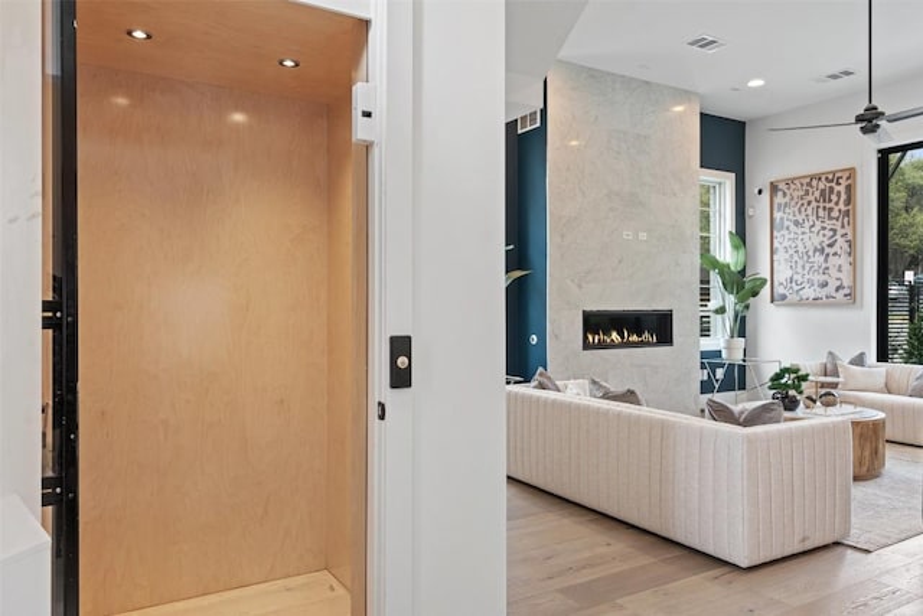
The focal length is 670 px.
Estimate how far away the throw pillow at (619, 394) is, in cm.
414.1
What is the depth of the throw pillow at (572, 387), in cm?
496.1
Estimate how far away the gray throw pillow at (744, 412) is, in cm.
333.2
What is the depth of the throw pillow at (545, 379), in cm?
466.0
